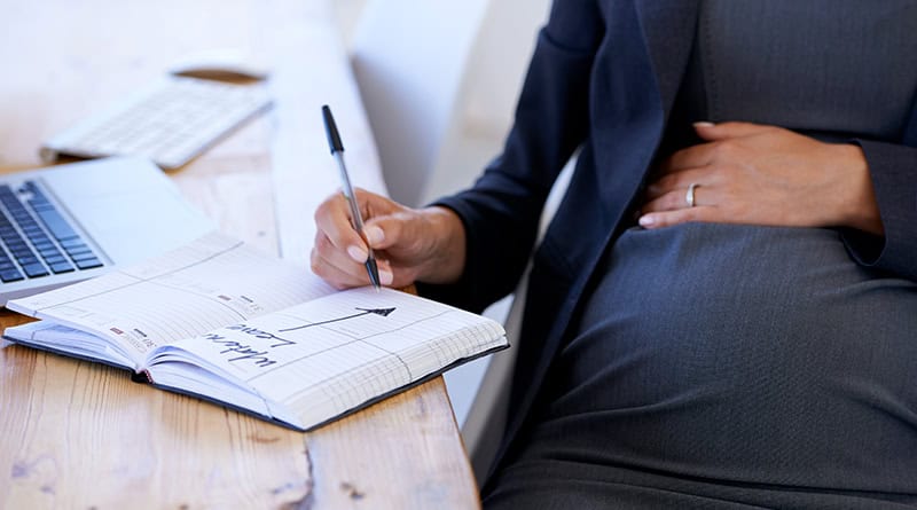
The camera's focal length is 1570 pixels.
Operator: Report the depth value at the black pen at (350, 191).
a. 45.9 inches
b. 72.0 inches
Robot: a. 45.9 inches
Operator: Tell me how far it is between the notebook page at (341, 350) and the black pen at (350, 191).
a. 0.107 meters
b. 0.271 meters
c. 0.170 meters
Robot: c. 0.170 meters
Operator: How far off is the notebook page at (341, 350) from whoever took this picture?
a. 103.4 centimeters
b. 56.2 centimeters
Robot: a. 103.4 centimeters
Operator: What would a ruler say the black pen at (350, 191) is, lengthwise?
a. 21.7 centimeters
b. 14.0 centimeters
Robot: b. 14.0 centimeters
